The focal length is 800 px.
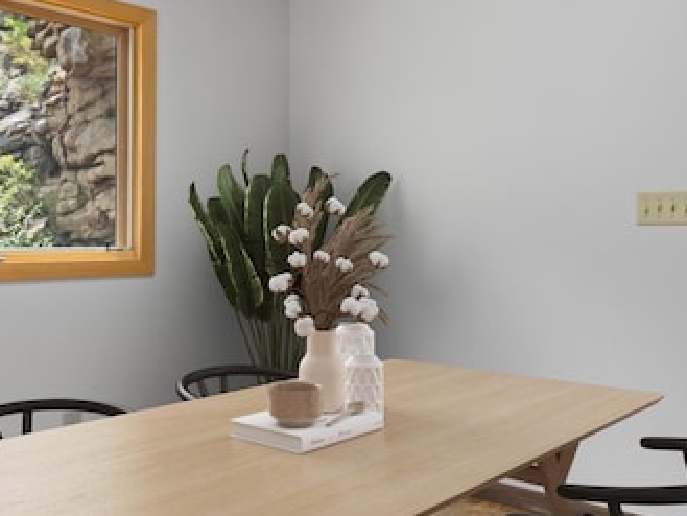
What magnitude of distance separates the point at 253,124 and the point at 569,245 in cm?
181

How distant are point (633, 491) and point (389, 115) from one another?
9.17 feet

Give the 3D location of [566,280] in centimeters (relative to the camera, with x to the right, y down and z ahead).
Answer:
(95, 10, 335)

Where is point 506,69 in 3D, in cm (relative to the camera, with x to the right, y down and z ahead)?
(72, -83, 355)

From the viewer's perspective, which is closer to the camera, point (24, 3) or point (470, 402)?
point (470, 402)

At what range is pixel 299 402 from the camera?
1796mm

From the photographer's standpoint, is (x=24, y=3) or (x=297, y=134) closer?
(x=24, y=3)

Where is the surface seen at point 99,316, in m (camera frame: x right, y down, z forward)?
(-1.07, 0.26, 3.63)

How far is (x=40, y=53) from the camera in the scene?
359 centimetres

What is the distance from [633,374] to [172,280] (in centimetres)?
217

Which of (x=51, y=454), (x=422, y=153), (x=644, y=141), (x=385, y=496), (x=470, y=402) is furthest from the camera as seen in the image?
(x=422, y=153)

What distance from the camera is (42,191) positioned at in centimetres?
361

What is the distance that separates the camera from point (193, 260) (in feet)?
13.2

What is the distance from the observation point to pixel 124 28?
3810 millimetres

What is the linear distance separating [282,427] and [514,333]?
1.95 m

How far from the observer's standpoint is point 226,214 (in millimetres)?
3753

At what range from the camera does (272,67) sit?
4.38 m

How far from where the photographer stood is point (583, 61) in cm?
329

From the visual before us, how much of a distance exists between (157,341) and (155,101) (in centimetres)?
111

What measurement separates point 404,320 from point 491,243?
25.1 inches

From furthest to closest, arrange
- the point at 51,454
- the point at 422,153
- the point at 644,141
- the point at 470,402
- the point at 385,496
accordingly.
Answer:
the point at 422,153, the point at 644,141, the point at 470,402, the point at 51,454, the point at 385,496

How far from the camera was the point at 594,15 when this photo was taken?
10.7 feet
